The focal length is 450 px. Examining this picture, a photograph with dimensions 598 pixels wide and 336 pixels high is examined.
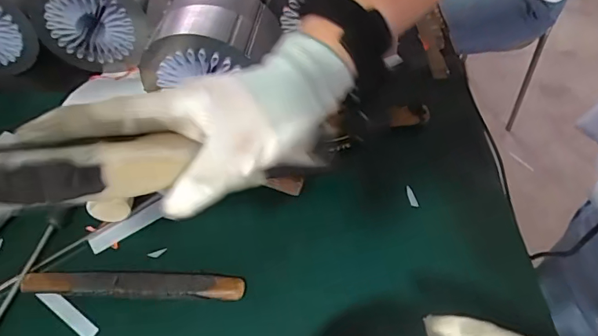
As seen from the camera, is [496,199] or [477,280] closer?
[477,280]

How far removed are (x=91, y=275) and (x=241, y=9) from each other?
34.2cm

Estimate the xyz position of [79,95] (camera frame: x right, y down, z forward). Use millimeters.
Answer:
(-298, -99, 613)

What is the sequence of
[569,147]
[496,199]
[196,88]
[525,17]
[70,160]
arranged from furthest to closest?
[569,147]
[525,17]
[496,199]
[196,88]
[70,160]

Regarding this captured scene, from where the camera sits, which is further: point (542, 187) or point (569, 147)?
point (569, 147)

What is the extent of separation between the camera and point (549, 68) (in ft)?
6.036

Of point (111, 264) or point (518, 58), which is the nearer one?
point (111, 264)

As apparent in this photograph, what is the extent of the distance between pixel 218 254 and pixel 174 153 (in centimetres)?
26.6

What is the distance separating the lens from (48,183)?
0.209 meters

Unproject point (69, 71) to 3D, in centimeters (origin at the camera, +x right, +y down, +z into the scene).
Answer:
(-34.4, -14.4, 67.5)

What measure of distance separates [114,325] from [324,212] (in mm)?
255

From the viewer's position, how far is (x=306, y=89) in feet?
0.911

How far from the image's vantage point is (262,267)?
49.5 cm

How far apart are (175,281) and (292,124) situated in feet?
0.915

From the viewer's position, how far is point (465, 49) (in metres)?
1.158

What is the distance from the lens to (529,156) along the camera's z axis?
1.674m

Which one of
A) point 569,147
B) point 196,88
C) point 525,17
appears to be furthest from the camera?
point 569,147

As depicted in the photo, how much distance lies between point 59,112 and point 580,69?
85.22 inches

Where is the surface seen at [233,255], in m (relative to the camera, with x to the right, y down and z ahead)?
(-0.073, 0.096, 0.498)

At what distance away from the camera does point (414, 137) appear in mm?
630

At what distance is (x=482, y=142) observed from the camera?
2.090 ft

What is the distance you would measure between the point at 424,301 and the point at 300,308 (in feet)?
0.440

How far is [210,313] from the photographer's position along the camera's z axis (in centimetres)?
45.9
